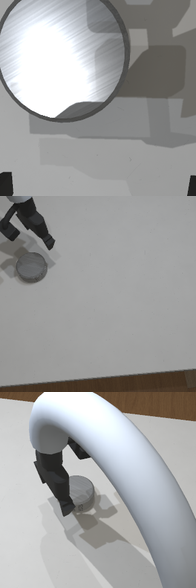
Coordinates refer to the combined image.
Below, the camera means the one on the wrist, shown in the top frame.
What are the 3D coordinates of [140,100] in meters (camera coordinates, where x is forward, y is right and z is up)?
(0.180, 0.033, -0.003)

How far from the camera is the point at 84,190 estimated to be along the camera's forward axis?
7.56 inches

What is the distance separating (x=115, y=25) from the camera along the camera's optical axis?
0.136m

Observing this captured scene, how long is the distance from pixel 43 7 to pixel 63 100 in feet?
0.180

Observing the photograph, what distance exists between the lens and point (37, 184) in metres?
0.189

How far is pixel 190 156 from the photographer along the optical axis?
0.190 meters

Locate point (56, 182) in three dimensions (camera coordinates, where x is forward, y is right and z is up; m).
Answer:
(0.189, -0.037, -0.076)

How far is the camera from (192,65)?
0.583 feet

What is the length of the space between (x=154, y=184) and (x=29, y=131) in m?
0.118

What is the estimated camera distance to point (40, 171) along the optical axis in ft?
0.614

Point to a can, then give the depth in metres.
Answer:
(62, 51), 0.137 metres

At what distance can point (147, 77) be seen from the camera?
0.582ft

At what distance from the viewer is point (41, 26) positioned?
13.4 cm
